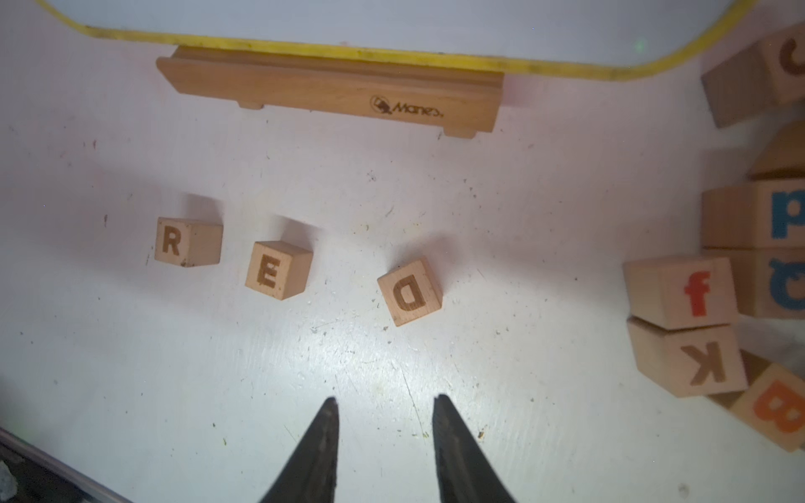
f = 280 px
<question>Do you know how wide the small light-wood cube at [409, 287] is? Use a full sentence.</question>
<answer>Side to side, the width of the small light-wood cube at [409, 287] is about 0.03 m.</answer>
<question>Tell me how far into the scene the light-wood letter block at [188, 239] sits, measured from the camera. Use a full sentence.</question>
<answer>The estimated depth of the light-wood letter block at [188, 239] from the camera is 0.20 m.</answer>
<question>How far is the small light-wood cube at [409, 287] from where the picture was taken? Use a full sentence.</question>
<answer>The estimated depth of the small light-wood cube at [409, 287] from the camera is 0.17 m.</answer>
